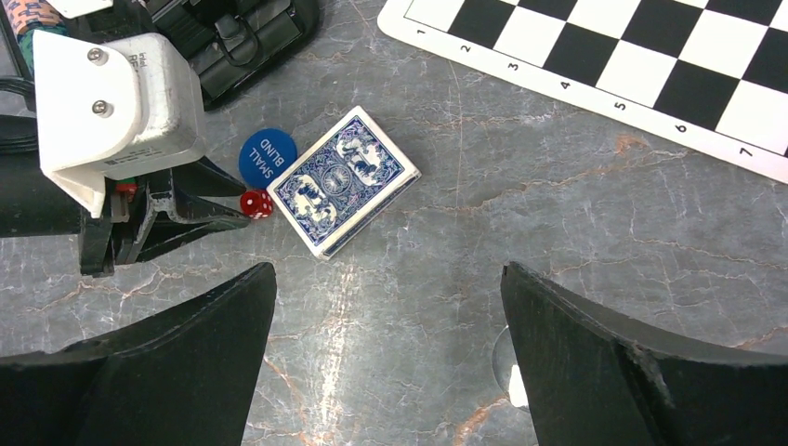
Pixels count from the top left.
Are my finger tips less than 40 cm off from the blue round button? Answer yes or no.

yes

How far is the fingertip position from the blue-backed card deck? No need to be exact.

14 cm, roughly.

